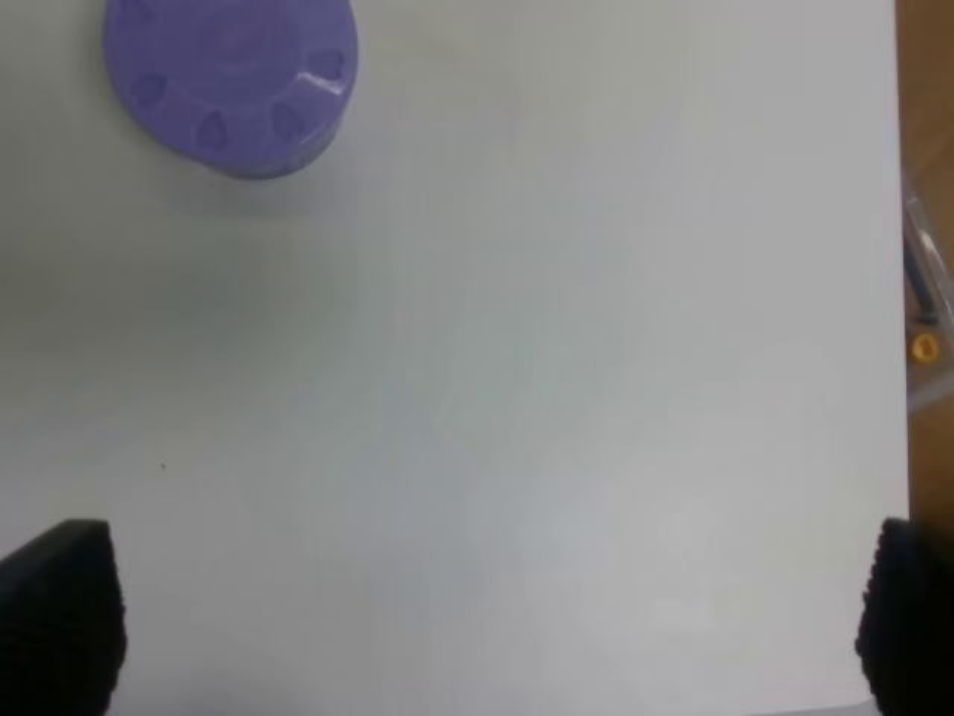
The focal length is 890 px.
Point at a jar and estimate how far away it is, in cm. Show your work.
Pixel: (231, 82)
Endpoints: (114, 89), (352, 89)
Size in pixels = 352 - 114 = 238 px
Actual size ~ 7.1 cm
Distance = focal length * actual size / size in pixels = 890 * 7.1 / 238 = 26.6 cm
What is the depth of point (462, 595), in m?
0.339
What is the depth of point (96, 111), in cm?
32.9
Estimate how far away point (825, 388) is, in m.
0.353
